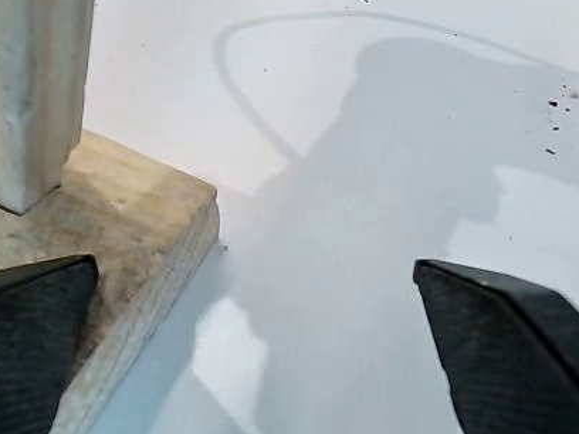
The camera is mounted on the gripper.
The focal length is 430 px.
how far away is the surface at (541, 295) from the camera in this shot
about 7.1 cm
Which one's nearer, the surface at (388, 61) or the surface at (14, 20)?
the surface at (14, 20)
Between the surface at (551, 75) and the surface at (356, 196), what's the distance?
about 14.0 cm
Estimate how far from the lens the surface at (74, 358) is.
about 8.2 cm
